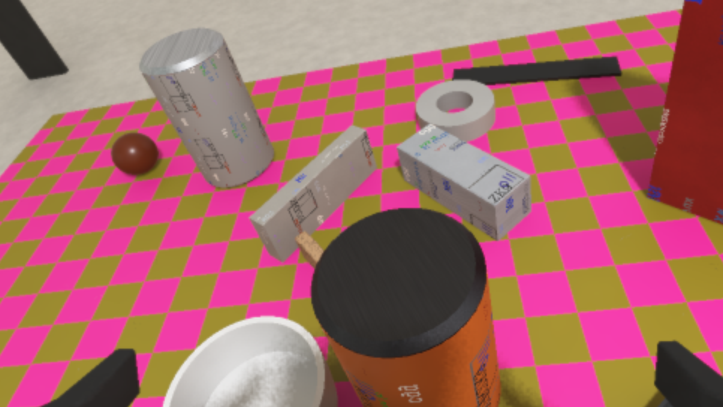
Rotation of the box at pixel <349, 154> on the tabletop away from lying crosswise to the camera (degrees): 50
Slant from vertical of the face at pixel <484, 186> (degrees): 89
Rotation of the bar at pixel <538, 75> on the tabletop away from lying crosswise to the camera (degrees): 12
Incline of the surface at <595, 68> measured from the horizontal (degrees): 2
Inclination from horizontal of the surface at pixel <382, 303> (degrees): 0
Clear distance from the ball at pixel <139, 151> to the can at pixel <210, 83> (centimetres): 5
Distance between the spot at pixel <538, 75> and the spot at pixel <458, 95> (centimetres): 8
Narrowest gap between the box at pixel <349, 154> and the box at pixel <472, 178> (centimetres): 3
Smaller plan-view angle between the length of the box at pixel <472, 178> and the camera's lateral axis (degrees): 52
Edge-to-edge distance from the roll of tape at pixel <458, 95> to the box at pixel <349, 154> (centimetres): 5
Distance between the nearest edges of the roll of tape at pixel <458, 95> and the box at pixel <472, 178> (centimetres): 2
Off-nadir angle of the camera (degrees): 46
